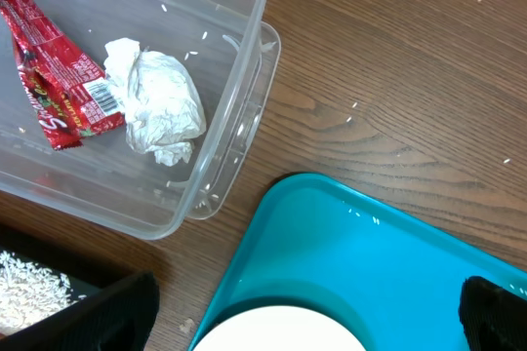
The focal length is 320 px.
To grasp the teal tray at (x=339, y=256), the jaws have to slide right.
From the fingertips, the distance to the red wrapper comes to 26.3 centimeters.
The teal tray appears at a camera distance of 30.6 centimeters.
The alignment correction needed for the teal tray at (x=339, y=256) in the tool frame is 2.8 centimeters right and 13.2 centimeters down.
